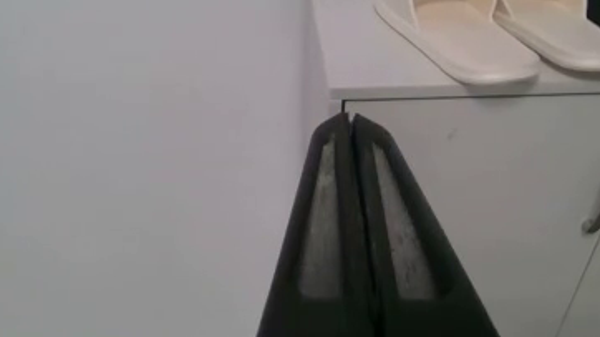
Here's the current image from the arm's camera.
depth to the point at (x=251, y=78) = 0.553 m
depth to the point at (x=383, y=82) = 0.311 m
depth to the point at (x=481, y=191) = 0.363 m
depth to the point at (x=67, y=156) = 0.594 m
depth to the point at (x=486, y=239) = 0.394 m
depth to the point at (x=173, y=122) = 0.578 m
